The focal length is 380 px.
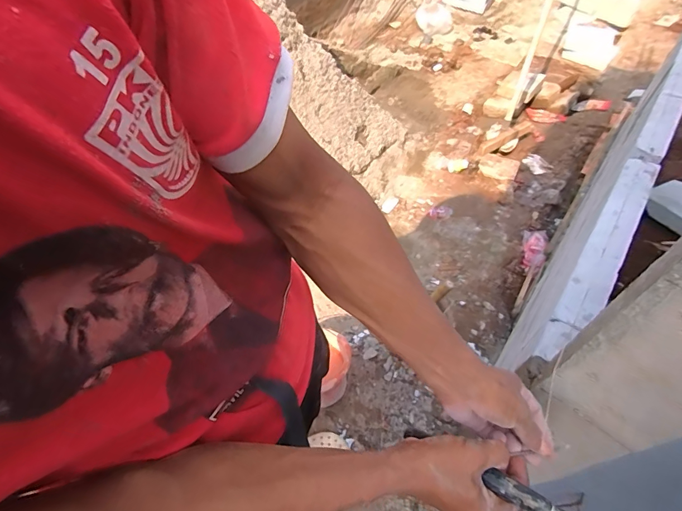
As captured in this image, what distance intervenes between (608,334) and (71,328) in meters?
0.44

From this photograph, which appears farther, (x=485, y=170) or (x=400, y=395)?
(x=485, y=170)

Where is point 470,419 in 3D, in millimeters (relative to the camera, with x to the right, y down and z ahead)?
(140, 177, 406)

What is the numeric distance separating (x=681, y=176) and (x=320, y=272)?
195.0 centimetres

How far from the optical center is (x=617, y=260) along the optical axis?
2.506 ft

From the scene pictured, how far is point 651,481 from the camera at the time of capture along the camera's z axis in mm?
685

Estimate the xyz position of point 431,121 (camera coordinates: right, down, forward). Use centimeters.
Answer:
(49.8, -74.2, 207.6)

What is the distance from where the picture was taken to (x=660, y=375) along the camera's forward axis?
1.172ft

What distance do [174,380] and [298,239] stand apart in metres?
0.14

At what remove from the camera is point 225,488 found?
0.989ft

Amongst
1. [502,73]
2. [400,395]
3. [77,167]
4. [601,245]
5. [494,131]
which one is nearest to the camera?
[77,167]

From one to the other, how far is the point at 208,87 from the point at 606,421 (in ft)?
1.76

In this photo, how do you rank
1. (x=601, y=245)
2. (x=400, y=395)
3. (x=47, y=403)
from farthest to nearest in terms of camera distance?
(x=400, y=395), (x=601, y=245), (x=47, y=403)

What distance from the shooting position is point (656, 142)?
968 mm

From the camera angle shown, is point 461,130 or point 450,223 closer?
point 450,223

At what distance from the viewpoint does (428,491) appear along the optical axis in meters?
0.35

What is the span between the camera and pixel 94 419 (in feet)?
0.72

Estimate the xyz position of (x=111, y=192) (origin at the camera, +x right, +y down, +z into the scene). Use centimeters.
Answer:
(-9.8, -2.7, 16.0)

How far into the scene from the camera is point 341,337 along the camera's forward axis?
1218 mm

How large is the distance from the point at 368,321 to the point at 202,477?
0.19 meters

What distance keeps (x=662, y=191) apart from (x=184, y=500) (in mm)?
1901

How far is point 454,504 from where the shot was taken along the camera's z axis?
0.35 m

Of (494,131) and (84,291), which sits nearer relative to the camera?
(84,291)
